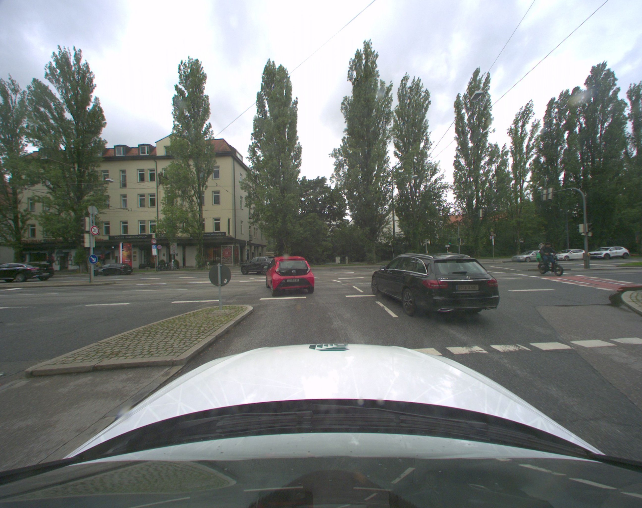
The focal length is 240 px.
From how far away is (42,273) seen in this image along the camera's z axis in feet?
65.4

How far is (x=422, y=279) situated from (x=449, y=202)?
129 feet

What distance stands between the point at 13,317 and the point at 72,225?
33.3 m

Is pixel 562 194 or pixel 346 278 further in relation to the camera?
pixel 562 194

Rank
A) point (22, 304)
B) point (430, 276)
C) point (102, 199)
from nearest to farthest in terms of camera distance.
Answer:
point (430, 276) → point (22, 304) → point (102, 199)

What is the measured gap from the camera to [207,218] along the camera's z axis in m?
38.5

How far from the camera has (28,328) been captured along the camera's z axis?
576cm

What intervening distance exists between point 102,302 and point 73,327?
3798mm

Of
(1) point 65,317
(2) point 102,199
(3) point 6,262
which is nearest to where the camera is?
(1) point 65,317

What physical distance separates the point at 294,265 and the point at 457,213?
129 ft

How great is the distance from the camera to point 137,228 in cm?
3899

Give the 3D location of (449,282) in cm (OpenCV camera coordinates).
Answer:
(242, 58, 467)

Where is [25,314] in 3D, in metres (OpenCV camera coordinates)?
(-9.04, 1.85, 7.24)

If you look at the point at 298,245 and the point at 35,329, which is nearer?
the point at 35,329

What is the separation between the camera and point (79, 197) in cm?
3288

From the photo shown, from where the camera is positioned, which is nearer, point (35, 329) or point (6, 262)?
point (35, 329)

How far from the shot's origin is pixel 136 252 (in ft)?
128

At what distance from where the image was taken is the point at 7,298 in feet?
34.4

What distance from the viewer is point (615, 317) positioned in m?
5.13

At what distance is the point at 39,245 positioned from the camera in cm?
3830

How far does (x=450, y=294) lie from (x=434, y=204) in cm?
4185

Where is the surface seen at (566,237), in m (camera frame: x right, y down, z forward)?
(38.18, -2.41, 38.14)

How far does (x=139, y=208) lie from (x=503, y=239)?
6012cm
